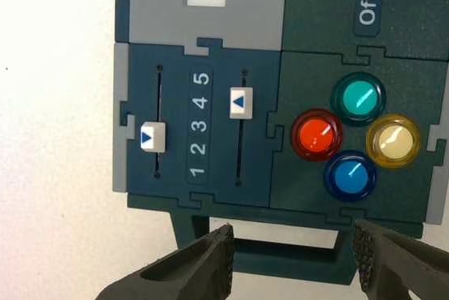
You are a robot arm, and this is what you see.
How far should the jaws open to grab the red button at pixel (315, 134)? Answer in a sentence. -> Edge to edge, the red button at pixel (315, 134) spans 31 mm.
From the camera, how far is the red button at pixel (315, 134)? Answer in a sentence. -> The depth at the red button at pixel (315, 134) is 208 mm.
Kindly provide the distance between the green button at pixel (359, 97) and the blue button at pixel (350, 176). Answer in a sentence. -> The green button at pixel (359, 97) and the blue button at pixel (350, 176) sit about 46 mm from each other.
